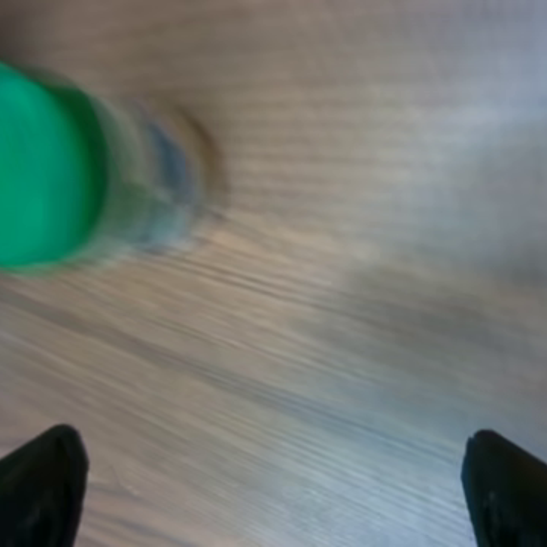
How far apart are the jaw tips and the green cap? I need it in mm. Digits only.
125
